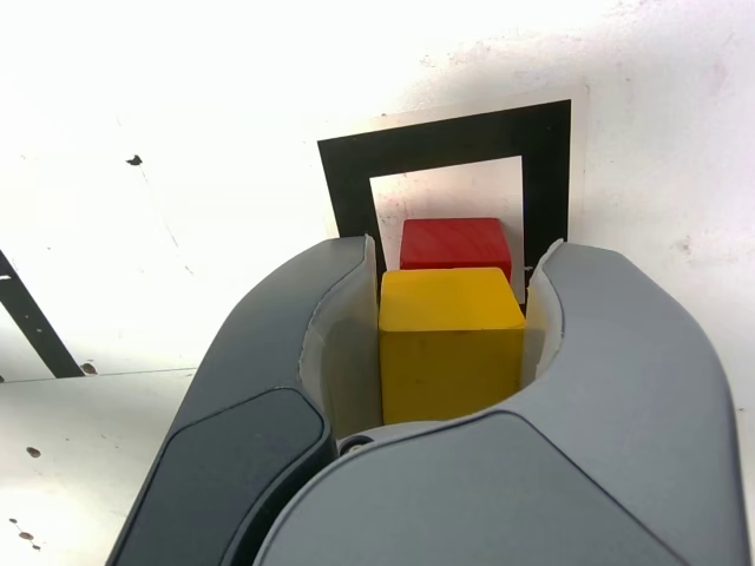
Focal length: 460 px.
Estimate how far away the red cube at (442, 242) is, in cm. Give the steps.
Physical span ≈ 4.0 cm
Edges: (403, 238), (508, 250)
Apparent span = √((508 - 403)² + (250 - 238)²) = 106 px
Distance from the camera = focal length × physical span / apparent span = 460 × 4.0 / 106 = 17.4 cm
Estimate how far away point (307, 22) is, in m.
0.164
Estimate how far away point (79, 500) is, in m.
0.336
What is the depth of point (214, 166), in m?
0.195
